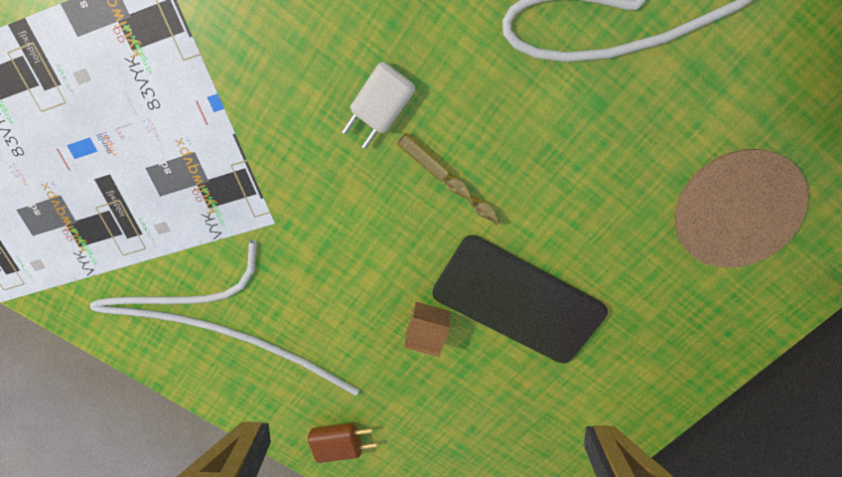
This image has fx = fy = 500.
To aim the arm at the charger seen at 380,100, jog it 0.036 m to the left and 0.055 m up.
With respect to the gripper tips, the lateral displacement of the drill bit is 0.014 m to the right.
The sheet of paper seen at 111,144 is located 0.417 m from the end effector's fingertips.
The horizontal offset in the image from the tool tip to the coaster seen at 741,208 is 0.251 m to the right.
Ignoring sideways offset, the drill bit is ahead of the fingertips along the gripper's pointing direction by 0.297 m.
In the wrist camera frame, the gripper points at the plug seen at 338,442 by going down.
